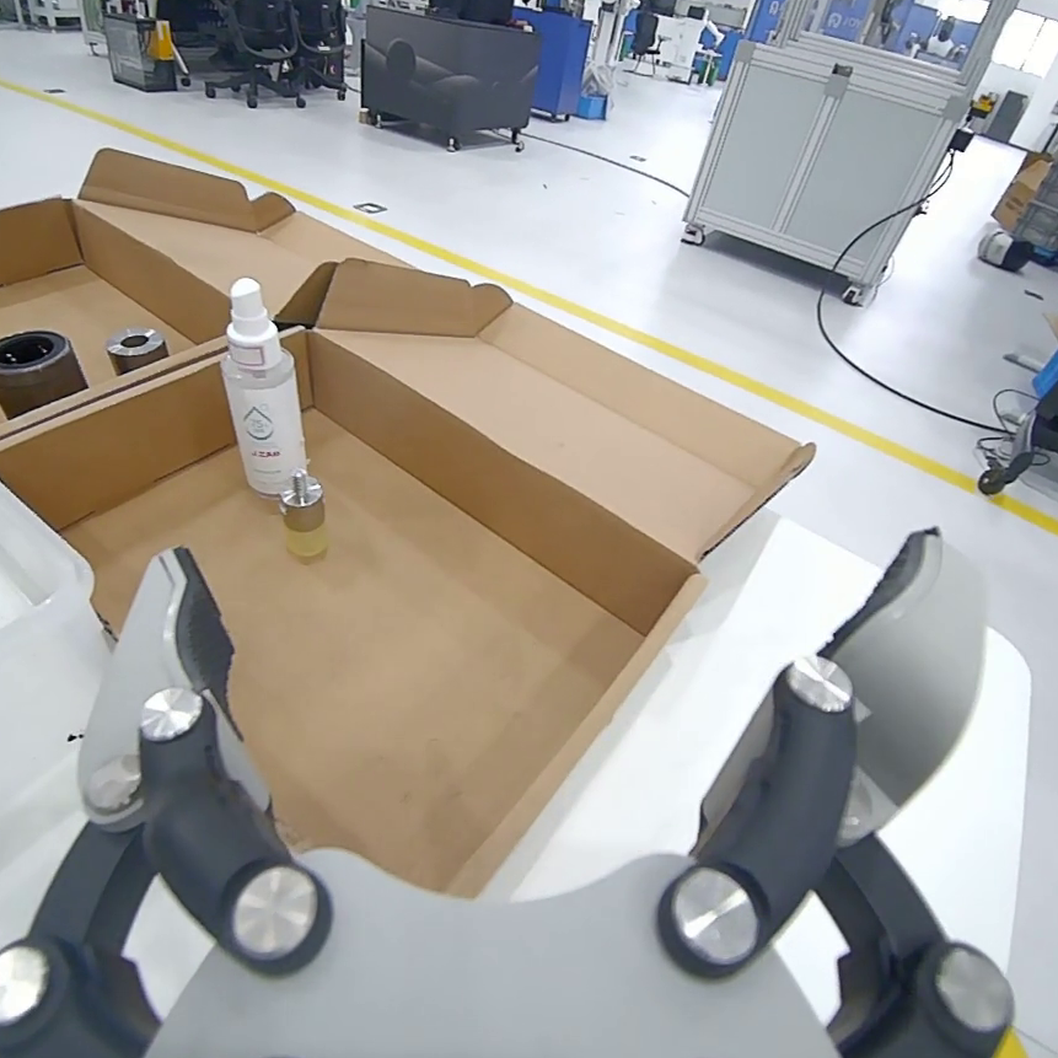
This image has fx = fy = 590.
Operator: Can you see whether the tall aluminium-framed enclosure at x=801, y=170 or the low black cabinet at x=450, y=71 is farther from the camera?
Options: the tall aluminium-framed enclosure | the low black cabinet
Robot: the low black cabinet
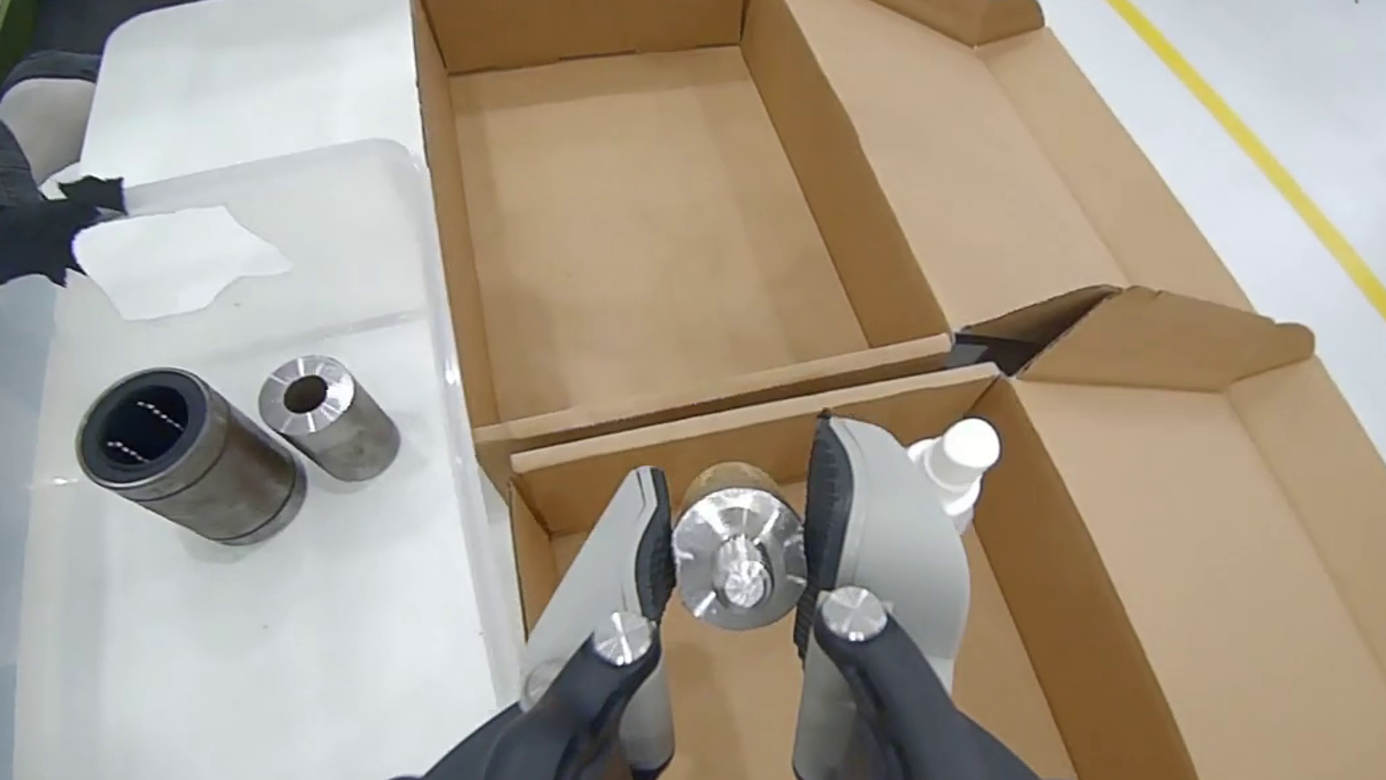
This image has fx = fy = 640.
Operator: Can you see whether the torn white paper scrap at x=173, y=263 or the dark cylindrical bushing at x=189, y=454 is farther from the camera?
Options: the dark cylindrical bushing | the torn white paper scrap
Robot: the torn white paper scrap
